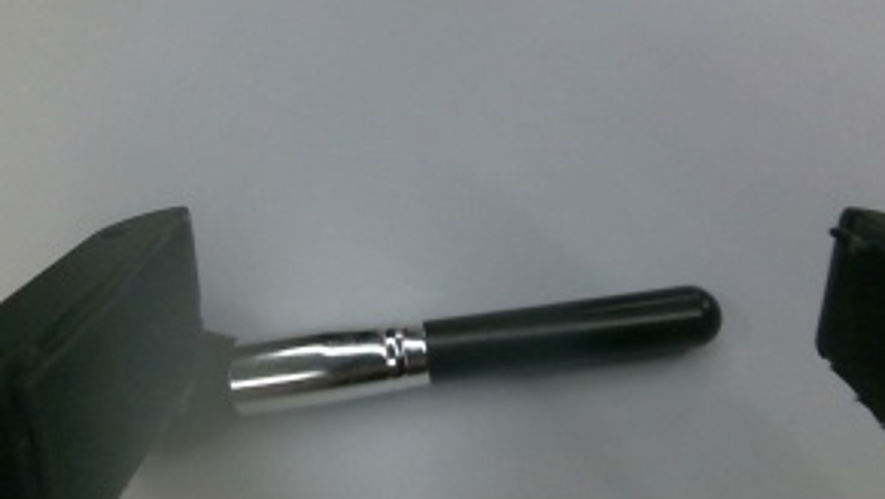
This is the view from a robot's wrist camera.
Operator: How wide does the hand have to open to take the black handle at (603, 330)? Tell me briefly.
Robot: The black handle at (603, 330) is roughly 0.6 in across.
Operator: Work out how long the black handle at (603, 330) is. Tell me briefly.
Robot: A ruler laid along the black handle at (603, 330) would read about 3.0 in.
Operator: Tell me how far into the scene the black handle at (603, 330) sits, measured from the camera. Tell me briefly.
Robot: The camera is separated from the black handle at (603, 330) by 6.7 in.
